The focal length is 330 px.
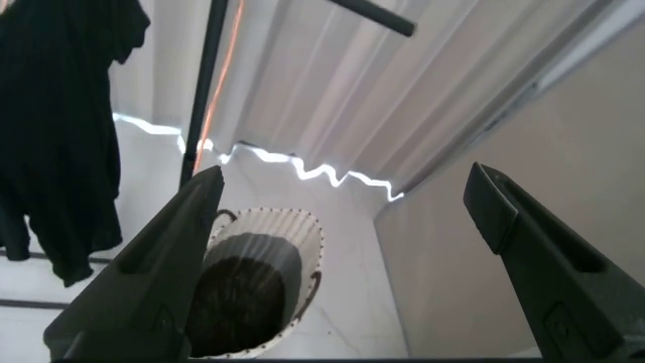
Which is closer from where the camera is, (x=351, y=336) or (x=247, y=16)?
(x=247, y=16)

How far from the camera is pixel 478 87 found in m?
1.389

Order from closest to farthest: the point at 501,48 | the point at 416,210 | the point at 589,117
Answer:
the point at 589,117 < the point at 501,48 < the point at 416,210

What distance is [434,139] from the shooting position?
1.620 meters

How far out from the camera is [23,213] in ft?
1.895

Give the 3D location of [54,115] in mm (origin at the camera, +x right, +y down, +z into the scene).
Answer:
(-433, -107, 526)

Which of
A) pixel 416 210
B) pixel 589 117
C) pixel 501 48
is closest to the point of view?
pixel 589 117

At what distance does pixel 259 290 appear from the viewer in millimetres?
1217

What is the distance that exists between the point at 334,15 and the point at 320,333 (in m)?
1.187

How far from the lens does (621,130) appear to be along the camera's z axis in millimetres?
931

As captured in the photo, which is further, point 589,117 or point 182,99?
point 182,99

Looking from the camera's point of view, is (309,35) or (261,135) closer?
(309,35)

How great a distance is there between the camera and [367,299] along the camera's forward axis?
1.452m

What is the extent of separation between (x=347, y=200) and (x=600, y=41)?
1196 millimetres

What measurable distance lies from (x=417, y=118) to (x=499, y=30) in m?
0.472

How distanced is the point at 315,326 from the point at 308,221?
1.644 feet

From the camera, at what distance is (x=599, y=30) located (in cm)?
111.4

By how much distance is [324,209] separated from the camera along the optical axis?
1653mm

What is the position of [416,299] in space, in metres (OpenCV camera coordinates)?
(0.426, 0.522, 1.415)

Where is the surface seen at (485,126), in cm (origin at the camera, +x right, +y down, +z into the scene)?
(76.7, -25.1, 149.2)

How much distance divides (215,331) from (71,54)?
94.2cm

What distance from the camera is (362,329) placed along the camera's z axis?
4.454ft

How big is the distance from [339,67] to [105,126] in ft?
2.946
